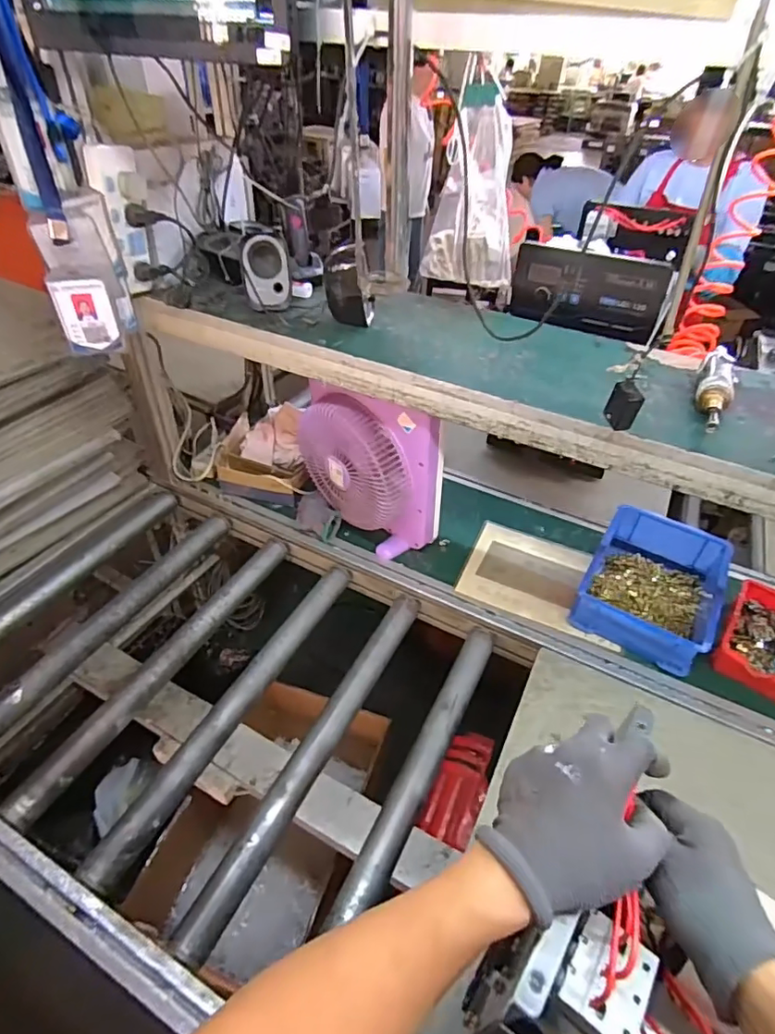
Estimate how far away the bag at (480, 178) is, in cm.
89.3
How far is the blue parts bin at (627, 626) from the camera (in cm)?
95.7
